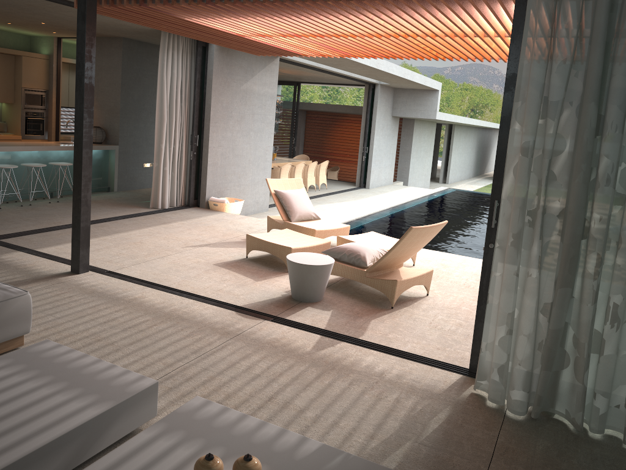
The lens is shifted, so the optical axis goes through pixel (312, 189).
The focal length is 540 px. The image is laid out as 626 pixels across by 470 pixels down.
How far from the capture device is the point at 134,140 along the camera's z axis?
35.5ft

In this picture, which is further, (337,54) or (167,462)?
(337,54)

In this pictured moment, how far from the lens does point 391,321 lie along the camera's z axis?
4.85m

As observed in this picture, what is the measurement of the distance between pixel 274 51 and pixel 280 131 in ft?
34.0

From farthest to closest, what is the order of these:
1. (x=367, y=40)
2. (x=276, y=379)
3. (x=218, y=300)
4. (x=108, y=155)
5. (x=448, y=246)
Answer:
(x=108, y=155), (x=448, y=246), (x=367, y=40), (x=218, y=300), (x=276, y=379)

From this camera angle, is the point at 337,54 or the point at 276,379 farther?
the point at 337,54

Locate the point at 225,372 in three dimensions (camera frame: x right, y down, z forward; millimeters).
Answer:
(-582, 1220, 3610)

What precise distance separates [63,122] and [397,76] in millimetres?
8141

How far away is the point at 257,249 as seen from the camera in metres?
6.44

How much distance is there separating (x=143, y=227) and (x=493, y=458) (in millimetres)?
6003

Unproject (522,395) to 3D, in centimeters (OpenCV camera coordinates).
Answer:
(129, 126, 332)

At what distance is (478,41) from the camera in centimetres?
642

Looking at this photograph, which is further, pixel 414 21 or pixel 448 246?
pixel 448 246

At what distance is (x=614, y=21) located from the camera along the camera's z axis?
121 inches

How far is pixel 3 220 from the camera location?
7.42m

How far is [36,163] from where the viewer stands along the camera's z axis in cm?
915

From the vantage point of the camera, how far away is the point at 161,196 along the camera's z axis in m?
9.18

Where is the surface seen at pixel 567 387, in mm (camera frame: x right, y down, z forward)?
(1571, 1224, 3341)

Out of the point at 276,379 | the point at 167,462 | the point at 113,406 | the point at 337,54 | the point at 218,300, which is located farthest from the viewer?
the point at 337,54

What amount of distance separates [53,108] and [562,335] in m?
10.9

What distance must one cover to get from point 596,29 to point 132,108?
922 cm

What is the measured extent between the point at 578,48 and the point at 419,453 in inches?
97.7

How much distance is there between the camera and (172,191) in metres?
9.39
